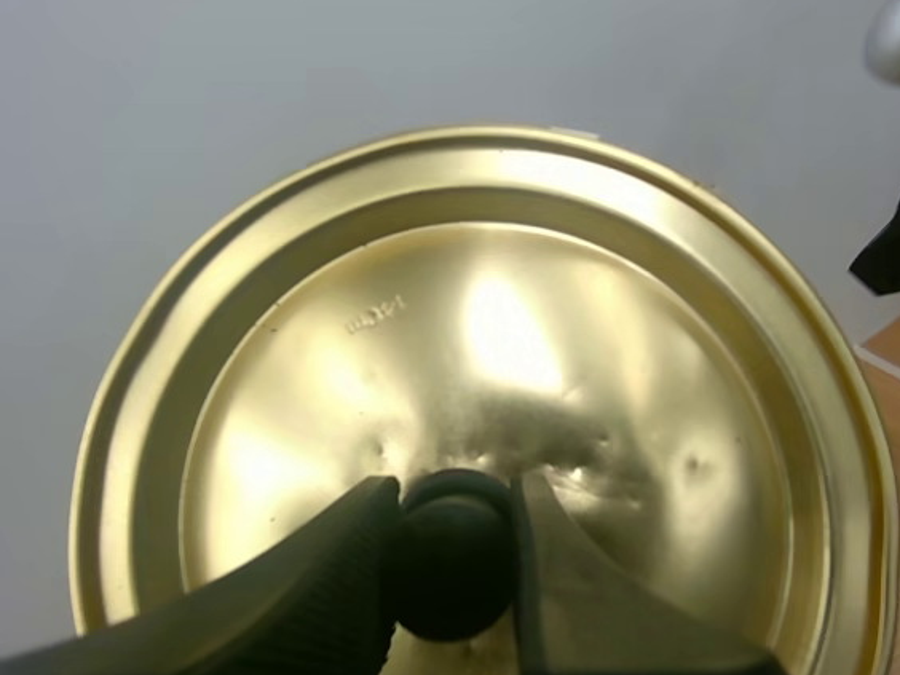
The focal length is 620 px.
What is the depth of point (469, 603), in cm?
10.7
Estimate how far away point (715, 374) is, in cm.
13.6
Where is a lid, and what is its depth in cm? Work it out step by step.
Pixel: (501, 300)
Edge pixels: (116, 354), (887, 455)
Span in pixels = √((887 − 116)² + (455 − 354)²) = 778 px
Physical span ≈ 16.3 cm
Depth = focal length × physical span ÷ span in pixels = 620 × 16.3 ÷ 778 = 13.0 cm
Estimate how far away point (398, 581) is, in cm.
10.9
